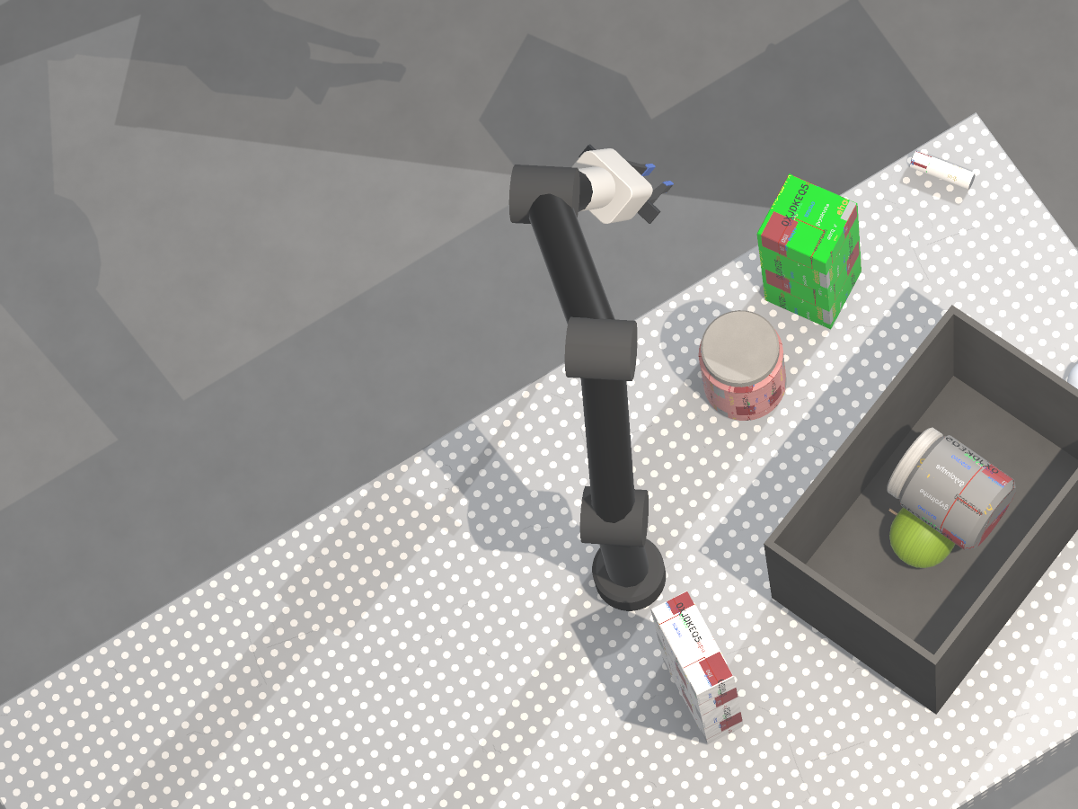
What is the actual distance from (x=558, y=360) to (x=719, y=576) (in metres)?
0.915

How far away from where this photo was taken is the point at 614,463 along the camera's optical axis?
349.0 centimetres

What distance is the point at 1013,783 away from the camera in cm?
438.6

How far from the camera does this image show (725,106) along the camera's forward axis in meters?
4.723

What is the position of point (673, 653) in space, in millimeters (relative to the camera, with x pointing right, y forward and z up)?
(126, 3563, -234)

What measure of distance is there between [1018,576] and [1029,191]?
1.505ft

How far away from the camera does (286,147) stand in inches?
187.59

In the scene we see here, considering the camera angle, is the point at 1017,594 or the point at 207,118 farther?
the point at 207,118

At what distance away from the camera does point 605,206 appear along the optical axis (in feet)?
11.940

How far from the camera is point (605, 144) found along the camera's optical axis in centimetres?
472.2

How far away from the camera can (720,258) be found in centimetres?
465.2

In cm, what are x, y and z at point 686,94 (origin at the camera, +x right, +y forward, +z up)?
(18.4, 473.4, 38.6)

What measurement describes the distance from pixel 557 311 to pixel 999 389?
39.89 inches

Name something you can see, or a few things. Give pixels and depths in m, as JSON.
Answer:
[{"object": "battery", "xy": [942, 170], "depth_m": 3.862}, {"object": "box", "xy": [697, 667], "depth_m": 3.542}]

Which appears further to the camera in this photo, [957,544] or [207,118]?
[207,118]

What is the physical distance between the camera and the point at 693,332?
3.847 metres

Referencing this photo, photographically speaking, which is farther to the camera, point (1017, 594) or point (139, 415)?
point (139, 415)

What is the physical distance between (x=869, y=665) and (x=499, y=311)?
3.577 ft
